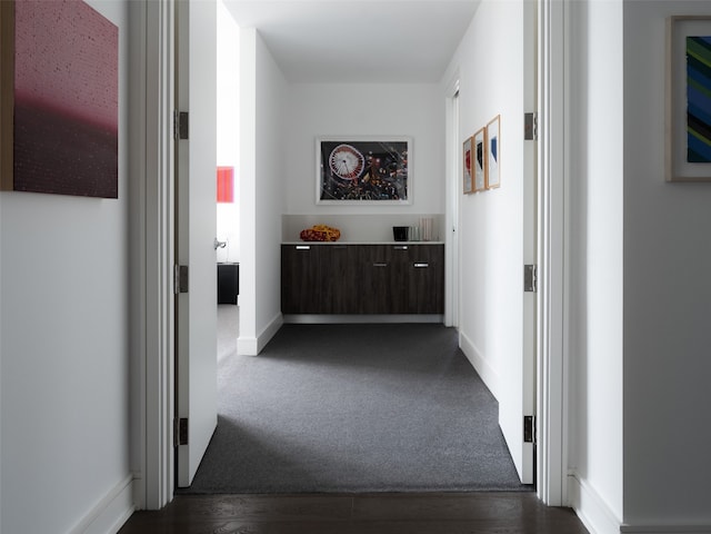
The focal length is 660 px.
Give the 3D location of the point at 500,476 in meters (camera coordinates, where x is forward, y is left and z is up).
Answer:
(2.79, -0.61, -0.89)

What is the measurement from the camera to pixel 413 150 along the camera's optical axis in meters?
7.45

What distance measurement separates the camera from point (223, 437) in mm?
3311

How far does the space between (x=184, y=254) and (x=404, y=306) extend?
4520 millimetres

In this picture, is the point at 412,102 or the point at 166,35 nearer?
the point at 166,35

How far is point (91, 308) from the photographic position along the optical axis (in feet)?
6.79

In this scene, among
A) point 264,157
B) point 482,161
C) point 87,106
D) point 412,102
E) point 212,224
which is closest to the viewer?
point 87,106

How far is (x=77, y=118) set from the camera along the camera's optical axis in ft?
6.13

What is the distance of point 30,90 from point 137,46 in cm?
85

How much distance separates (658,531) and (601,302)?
28.5 inches

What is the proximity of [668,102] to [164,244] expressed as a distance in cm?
176

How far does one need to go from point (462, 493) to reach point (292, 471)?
742mm

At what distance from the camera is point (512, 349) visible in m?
2.95

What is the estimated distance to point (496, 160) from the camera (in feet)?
13.3

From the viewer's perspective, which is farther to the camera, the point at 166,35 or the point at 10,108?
the point at 166,35

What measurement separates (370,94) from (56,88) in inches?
234

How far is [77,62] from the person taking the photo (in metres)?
1.86

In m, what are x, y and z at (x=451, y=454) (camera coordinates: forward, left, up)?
(3.07, -0.45, -0.87)

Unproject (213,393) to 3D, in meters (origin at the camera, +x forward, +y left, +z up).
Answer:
(3.30, 0.71, -0.63)

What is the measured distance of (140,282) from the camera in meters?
2.41

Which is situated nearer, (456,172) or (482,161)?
(482,161)

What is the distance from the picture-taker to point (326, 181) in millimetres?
7441

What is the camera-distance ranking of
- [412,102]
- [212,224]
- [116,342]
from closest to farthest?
[116,342], [212,224], [412,102]
